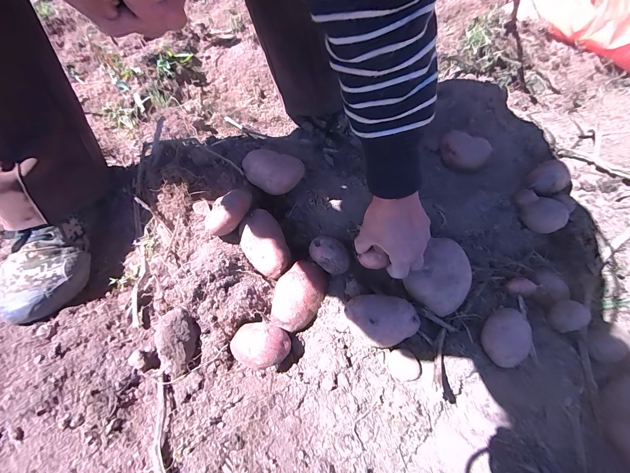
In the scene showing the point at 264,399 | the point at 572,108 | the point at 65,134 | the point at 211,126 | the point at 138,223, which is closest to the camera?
the point at 264,399

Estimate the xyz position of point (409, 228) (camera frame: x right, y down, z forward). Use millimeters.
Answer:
(99, -9, 310)

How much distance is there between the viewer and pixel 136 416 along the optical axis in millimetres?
322

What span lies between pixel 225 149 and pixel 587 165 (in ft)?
1.973

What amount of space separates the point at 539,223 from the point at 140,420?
0.568 meters

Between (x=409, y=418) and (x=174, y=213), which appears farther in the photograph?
(x=174, y=213)

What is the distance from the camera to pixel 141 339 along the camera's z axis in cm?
34.5

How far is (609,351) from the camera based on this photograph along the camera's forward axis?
37.7 cm

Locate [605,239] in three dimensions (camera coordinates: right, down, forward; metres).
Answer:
(0.416, 0.004, 0.424)

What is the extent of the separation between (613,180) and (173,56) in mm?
849

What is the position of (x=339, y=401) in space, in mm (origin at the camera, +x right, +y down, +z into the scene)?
(27, 179, 322)

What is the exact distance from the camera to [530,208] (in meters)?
0.433

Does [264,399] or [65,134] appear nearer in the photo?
[264,399]

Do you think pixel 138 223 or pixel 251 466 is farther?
pixel 138 223

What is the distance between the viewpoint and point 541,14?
723 mm

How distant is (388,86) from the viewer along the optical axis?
0.233 m

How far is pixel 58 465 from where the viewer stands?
29.0 cm

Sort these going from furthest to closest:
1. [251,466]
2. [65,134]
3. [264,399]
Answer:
[65,134] > [264,399] > [251,466]

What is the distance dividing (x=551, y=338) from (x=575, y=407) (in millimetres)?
78

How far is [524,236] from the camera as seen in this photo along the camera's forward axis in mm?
435

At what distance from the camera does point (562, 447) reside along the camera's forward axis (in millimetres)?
311

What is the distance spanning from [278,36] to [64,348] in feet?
1.529

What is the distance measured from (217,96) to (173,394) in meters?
0.593
